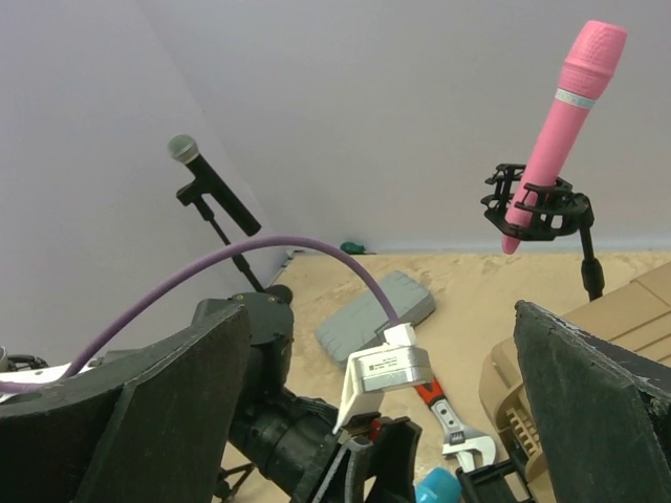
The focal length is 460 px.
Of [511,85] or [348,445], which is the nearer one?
[348,445]

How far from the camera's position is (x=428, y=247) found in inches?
37.72

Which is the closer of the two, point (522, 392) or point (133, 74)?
point (522, 392)

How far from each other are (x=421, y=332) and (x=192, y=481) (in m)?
0.683

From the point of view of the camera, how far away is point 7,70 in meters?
0.770

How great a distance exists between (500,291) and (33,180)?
798mm

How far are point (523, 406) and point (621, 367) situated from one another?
0.301m

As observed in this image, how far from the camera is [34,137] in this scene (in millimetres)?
796

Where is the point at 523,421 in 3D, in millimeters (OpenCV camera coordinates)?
(153, 139, 354)

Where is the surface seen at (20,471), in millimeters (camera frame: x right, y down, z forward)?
(-41, 29, 64)

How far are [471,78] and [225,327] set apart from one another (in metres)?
0.665

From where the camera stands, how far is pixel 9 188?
2.531 feet

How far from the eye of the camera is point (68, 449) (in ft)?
0.238

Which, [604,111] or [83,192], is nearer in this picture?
[604,111]

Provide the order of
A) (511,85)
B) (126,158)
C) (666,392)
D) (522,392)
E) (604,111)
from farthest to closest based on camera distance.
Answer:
(126,158), (511,85), (604,111), (522,392), (666,392)

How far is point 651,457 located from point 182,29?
3.348 feet

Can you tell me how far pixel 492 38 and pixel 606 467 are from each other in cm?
66.8

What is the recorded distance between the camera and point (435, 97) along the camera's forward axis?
28.91 inches

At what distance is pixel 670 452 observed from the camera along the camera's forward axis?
6.4 centimetres

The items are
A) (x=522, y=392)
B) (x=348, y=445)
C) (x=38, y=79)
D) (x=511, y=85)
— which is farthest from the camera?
(x=38, y=79)

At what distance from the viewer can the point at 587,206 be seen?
45.3 cm

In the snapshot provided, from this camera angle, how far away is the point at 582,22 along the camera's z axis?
55.9cm

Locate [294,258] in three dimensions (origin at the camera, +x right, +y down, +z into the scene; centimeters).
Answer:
(-10.0, 1.7, 116.2)
